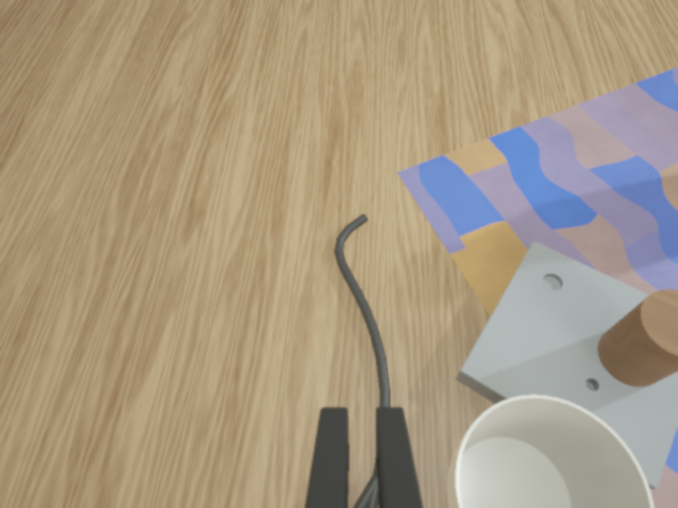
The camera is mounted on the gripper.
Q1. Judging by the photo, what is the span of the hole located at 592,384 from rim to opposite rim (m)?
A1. About 0.007 metres

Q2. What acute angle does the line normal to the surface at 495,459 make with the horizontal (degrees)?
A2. About 90°

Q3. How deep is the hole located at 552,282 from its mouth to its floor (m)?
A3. About 0.004 metres

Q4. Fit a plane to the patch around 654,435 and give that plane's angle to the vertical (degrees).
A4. About 90°

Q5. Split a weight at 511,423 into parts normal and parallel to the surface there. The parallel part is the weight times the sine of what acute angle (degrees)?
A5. About 84°

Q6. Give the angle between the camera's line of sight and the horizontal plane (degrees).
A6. About 59°

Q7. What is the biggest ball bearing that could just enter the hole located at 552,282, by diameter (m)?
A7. About 0.012 metres

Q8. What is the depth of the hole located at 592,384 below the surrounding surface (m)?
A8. About 0.007 metres

